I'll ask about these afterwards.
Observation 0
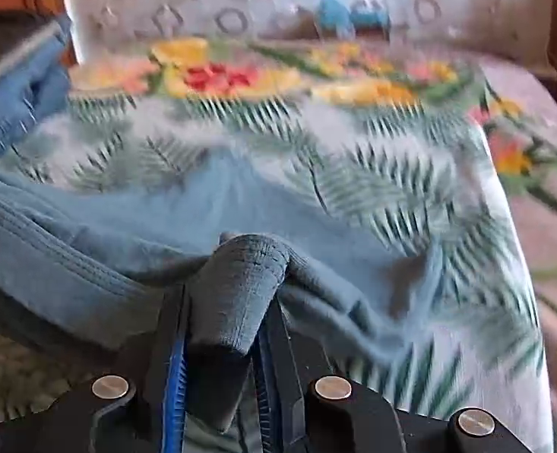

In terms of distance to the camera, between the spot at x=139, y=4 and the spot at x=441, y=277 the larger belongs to the spot at x=139, y=4.
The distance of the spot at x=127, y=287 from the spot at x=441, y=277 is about 19.9 cm.
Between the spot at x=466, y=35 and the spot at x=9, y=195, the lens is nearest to the spot at x=9, y=195.
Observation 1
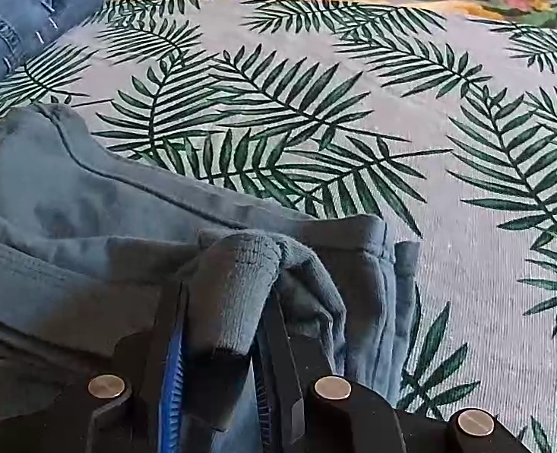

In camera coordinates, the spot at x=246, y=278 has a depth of 11.4 cm.
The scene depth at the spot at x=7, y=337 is 14.1 cm.
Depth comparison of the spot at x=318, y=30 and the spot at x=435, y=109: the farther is the spot at x=318, y=30.
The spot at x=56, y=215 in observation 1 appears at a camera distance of 19.6 cm.
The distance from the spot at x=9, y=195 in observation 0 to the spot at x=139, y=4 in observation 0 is 239.7 cm.
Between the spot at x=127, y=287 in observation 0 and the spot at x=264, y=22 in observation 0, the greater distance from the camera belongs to the spot at x=264, y=22 in observation 0.
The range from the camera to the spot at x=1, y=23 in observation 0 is 45.1 cm.
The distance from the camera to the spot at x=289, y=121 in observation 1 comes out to 25.9 cm.
